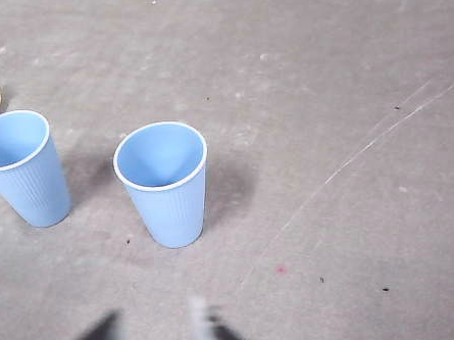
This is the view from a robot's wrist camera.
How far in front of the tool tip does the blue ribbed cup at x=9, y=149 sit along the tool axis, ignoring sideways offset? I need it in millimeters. 367 millimeters
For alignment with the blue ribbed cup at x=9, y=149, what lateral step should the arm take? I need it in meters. left by 0.16 meters
